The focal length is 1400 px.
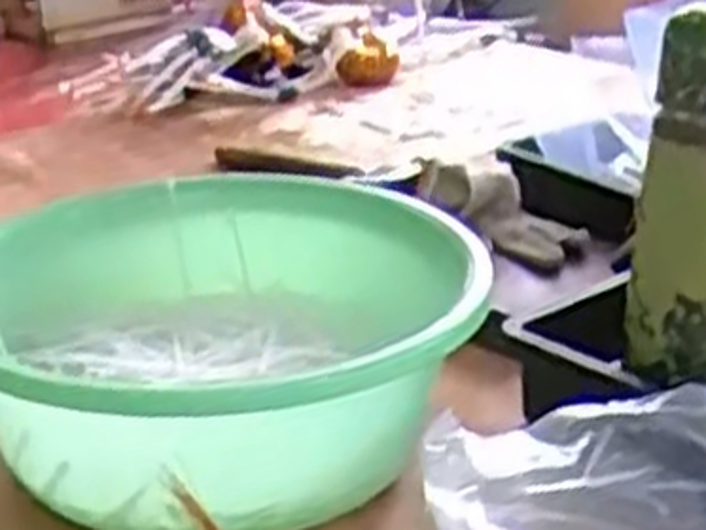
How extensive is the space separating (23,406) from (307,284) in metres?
0.255

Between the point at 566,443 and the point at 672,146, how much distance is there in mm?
186

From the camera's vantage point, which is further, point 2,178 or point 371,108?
point 371,108

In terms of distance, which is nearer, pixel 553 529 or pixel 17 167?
pixel 553 529

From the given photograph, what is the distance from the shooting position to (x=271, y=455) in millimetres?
676

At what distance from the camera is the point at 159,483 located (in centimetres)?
68.5

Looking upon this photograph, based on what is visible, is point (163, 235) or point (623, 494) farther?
point (163, 235)

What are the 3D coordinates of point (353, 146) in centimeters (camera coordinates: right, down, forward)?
(0.0, -12.1, 144.0)

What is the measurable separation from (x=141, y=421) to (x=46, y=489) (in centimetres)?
11.2

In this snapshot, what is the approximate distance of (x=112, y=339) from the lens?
2.707 ft

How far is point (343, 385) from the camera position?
0.664 metres

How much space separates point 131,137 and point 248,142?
11.9 cm

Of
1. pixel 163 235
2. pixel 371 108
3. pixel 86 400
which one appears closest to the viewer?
pixel 86 400

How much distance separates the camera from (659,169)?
787 millimetres

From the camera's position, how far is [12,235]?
0.827 meters

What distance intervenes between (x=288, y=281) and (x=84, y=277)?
0.129 meters

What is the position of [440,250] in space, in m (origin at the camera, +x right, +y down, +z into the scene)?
(0.050, -0.008, 0.817)

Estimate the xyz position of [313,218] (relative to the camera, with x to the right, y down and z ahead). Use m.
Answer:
(-0.025, -0.029, 0.886)

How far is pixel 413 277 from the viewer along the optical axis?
0.830 meters

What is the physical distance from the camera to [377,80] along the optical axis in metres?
1.575

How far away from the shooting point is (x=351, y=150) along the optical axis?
1.437 m

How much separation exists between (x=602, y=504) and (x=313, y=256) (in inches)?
11.27

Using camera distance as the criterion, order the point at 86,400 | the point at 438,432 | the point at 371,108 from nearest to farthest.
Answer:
the point at 86,400
the point at 438,432
the point at 371,108
